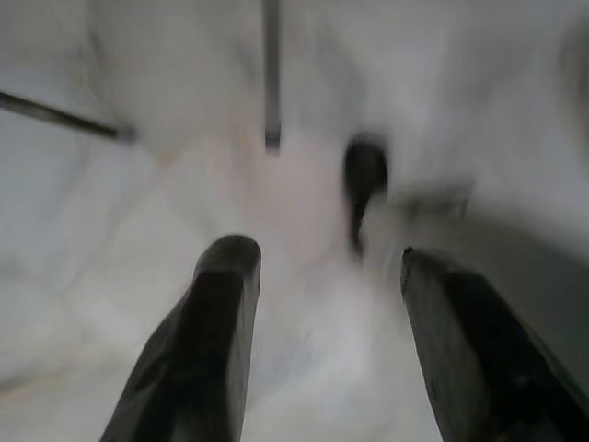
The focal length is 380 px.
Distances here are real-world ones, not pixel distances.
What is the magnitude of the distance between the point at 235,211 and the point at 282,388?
31.5 centimetres

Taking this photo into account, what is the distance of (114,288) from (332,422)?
0.441 m

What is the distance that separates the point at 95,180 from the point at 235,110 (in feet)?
0.853

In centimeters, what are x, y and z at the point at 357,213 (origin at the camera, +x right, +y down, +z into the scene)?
(9.4, -1.4, 61.0)

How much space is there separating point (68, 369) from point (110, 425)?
74.5 cm

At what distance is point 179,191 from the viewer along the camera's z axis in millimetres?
614

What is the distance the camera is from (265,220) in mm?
615

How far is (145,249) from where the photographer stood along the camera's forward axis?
62.7cm

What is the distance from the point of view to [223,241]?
0.097 m

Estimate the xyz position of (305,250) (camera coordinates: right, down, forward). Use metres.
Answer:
(0.009, 0.046, 0.619)

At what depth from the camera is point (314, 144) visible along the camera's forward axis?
60.0cm

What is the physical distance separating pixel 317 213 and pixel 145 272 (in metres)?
0.307

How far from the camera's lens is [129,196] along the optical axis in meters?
0.617

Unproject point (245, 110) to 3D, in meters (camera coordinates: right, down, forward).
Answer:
(-0.086, -0.176, 0.595)

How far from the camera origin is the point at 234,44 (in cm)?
58.2

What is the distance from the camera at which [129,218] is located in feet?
2.040

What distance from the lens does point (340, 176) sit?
605 mm

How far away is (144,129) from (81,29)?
7.26 inches
